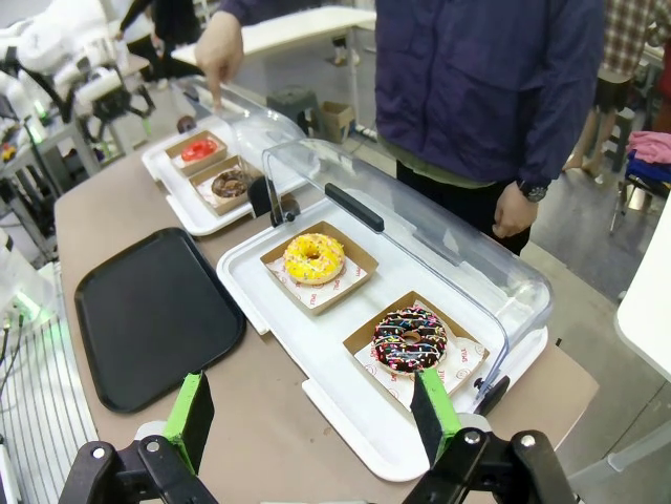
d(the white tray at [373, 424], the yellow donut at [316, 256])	0.271 meters
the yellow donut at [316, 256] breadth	0.091 meters
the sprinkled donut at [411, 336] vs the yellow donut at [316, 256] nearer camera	the sprinkled donut
